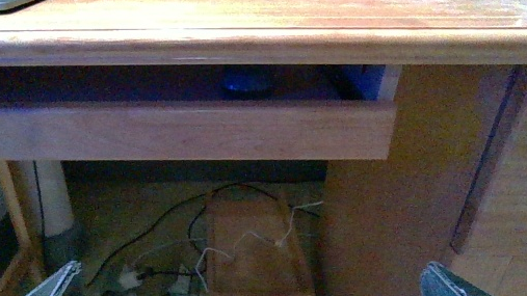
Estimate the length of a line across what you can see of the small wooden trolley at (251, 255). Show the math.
Physical size ≈ 25.5 cm
Endpoints: (206, 256), (304, 254)
Size in the image = √((304 − 206)² + (256 − 254)²) = 98 px
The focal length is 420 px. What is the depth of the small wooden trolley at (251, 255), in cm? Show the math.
Distance from the camera = focal length × physical size ÷ size in the image = 420 × 25.5 ÷ 98 = 109.3 cm
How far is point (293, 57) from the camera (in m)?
0.31
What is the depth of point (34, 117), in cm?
34.3
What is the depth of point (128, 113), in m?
0.34
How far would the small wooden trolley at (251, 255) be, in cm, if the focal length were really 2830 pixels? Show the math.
Distance from the camera = focal length × physical size ÷ size in the image = 2830 × 25.5 ÷ 98 = 736.4 cm
